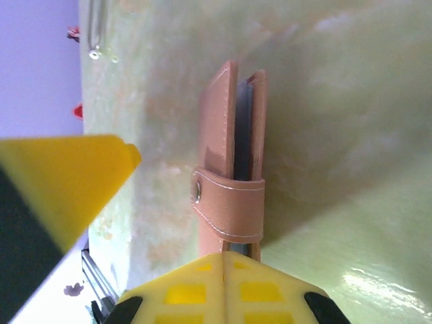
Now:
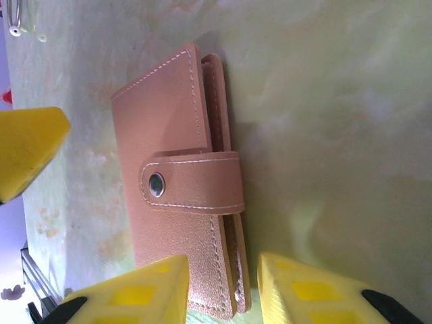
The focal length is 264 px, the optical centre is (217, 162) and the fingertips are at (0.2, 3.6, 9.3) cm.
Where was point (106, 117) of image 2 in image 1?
[181, 132]
